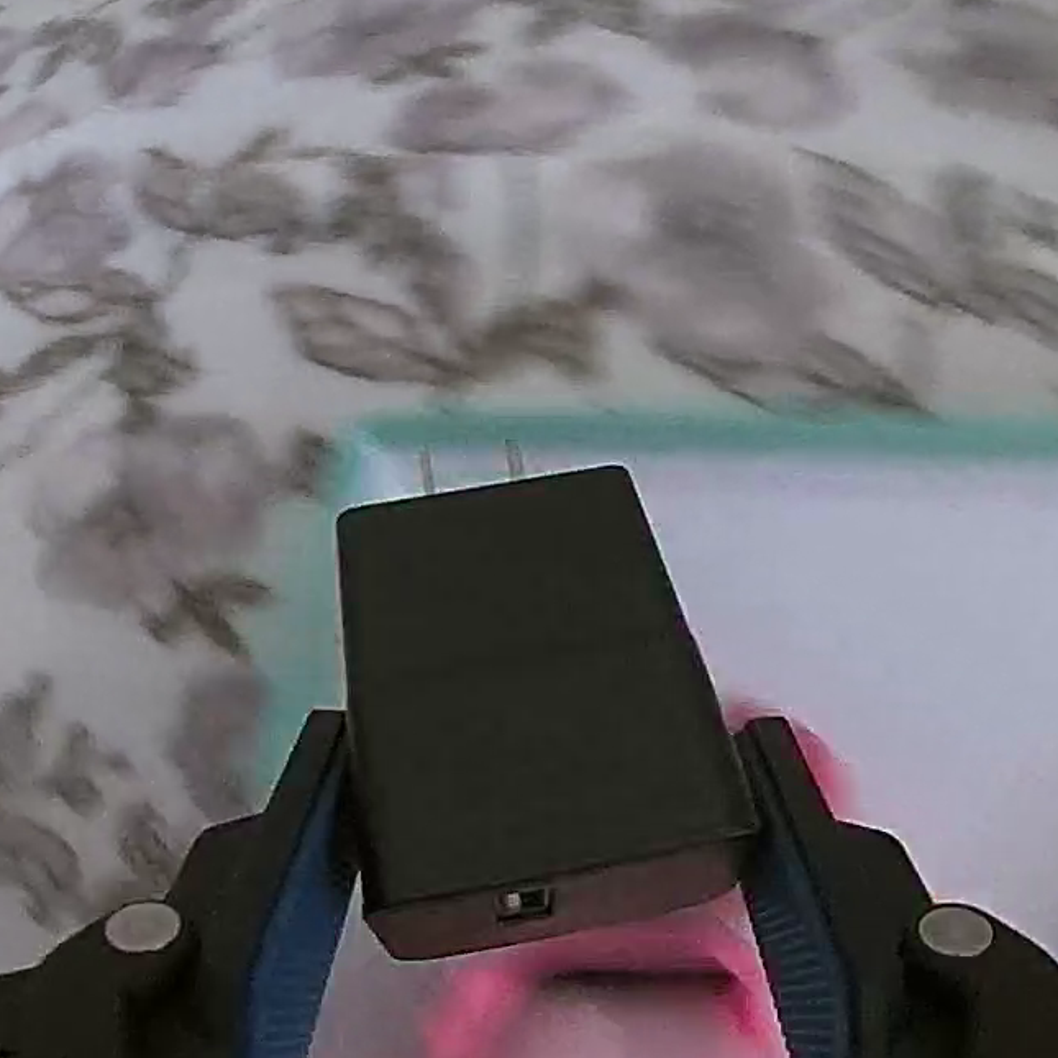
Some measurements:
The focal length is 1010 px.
To fit around the black adapter at (550, 778), the fingers should spread 4.0 centimetres.
The camera is separated from the black adapter at (550, 778) by 10.2 centimetres.
